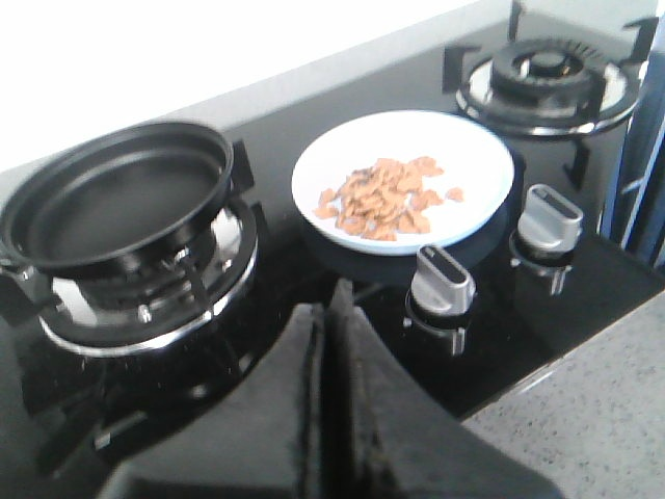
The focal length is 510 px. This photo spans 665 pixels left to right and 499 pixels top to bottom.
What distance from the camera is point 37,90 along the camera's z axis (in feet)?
1.84

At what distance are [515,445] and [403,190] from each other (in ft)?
0.69

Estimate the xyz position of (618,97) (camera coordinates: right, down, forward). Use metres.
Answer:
(0.277, -0.125, 0.499)

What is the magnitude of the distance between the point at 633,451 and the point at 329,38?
596 millimetres

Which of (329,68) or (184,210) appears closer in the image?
(184,210)

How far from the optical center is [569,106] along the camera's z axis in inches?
19.31

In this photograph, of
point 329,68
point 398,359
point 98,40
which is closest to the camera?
point 398,359

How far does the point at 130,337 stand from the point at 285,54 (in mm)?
456

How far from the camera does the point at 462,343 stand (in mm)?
327

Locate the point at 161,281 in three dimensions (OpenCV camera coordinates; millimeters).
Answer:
(-124, 39, 368)

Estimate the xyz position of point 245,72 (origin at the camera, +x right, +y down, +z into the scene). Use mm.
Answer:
(-114, -201, 666)

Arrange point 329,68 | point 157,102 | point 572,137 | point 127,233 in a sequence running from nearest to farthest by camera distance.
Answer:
1. point 127,233
2. point 572,137
3. point 157,102
4. point 329,68

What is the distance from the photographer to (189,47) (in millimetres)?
614

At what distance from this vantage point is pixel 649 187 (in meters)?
0.41

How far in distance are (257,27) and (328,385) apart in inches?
24.30

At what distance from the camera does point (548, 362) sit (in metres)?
0.31

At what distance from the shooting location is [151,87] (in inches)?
24.35

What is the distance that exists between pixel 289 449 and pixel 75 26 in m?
0.60

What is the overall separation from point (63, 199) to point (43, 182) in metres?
0.02

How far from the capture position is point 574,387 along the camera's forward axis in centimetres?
29.8

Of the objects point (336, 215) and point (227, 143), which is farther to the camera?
point (336, 215)

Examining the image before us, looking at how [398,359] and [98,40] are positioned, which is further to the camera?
[98,40]

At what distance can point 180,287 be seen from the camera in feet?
1.23
